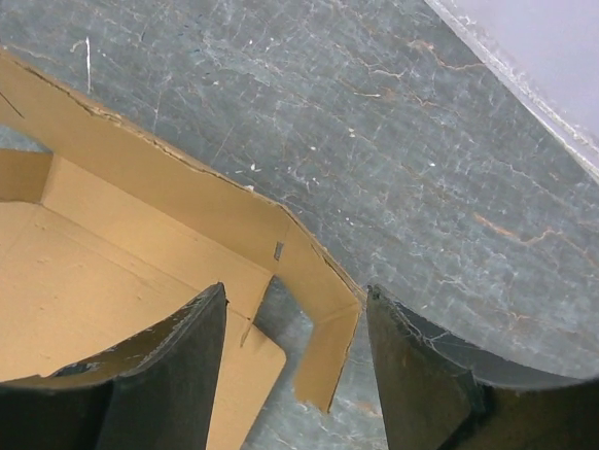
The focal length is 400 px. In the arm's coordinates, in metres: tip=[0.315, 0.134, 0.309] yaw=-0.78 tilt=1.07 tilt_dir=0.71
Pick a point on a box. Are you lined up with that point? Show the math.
Box: pixel (102, 231)
Where the gripper would land if lowered straight down: (254, 311)
Error right in the picture ≈ -0.164 m
Error up in the picture ≈ 0.084 m
Picture right, in the arm's axes = (cos(yaw), sin(yaw)) = (cos(-0.78), sin(-0.78)) = (0.711, -0.703)
Picture up, in the arm's axes = (-sin(yaw), cos(yaw)) = (0.703, 0.711)
Move = error right · picture right + error up · picture up = -0.164 · (0.711, -0.703) + 0.084 · (0.703, 0.711) = (-0.058, 0.175) m
New position = tip + move = (0.315, 0.134) + (-0.058, 0.175) = (0.257, 0.309) m
Length of the move = √((-0.058)² + 0.175²) = 0.184 m
Lined up (within 0.02 m)? 0.184 ≥ 0.02, so no
